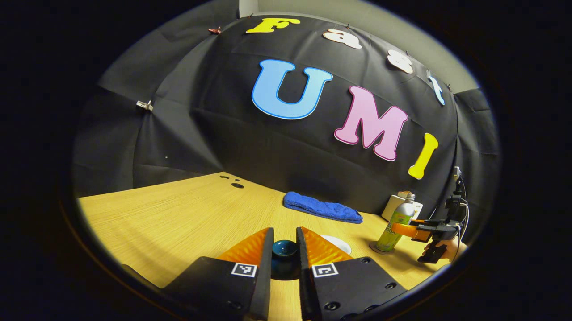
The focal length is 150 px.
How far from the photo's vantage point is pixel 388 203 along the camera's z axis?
2.170 ft

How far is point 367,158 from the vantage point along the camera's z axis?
624 mm

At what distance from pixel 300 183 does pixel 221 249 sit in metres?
0.533

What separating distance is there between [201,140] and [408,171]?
113.6cm

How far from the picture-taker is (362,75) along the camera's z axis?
551 millimetres

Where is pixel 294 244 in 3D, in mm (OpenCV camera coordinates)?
(5, 85, 113)

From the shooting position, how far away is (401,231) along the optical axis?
223 millimetres

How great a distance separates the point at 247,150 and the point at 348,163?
47.7 cm

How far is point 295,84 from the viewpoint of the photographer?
0.564 metres

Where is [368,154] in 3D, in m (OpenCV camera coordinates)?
(0.376, -0.054, 0.618)

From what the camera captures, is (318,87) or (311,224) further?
(318,87)

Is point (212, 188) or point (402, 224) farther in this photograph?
point (212, 188)

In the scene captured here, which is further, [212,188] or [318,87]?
[318,87]

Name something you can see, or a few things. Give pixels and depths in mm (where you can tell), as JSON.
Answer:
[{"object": "dark teal teacup lid", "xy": [284, 248], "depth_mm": 107}, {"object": "blue cloth", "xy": [321, 207]}, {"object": "round coaster", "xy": [378, 248], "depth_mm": 257}, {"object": "wooden table", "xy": [178, 218], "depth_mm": 190}]

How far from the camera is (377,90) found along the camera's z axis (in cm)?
56.2

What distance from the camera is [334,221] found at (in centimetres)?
46.4

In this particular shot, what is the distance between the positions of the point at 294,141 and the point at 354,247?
1.685 ft

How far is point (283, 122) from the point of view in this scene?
606 millimetres
